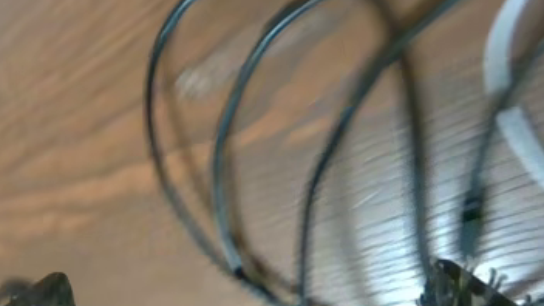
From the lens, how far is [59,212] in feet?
1.042

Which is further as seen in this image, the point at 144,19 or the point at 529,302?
the point at 144,19

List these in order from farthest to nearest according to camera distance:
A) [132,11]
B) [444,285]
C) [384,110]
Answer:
[132,11]
[384,110]
[444,285]

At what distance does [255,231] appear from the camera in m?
0.246

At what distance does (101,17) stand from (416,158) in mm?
173

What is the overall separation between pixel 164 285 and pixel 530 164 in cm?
20.0

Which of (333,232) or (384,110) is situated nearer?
(384,110)

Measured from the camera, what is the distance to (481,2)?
17.3 cm

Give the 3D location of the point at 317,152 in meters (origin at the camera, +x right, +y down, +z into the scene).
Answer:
(0.019, 0.000, 0.218)

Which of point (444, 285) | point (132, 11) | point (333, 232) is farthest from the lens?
point (132, 11)

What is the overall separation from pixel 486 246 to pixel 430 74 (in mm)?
68

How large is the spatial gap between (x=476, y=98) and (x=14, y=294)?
353 millimetres

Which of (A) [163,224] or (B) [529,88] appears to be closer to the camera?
(B) [529,88]

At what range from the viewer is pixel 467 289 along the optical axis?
0.272 feet

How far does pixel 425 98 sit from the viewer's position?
7.49 inches

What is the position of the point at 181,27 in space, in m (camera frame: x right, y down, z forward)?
(-0.043, -0.060, 0.234)

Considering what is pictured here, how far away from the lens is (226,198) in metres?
0.249

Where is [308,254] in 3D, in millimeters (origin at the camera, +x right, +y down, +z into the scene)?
(16, 46, 235)

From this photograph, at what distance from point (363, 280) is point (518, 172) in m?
0.079

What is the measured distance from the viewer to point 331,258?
0.229m

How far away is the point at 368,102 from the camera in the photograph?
0.201 m

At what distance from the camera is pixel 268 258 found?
246mm

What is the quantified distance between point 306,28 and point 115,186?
0.492 feet
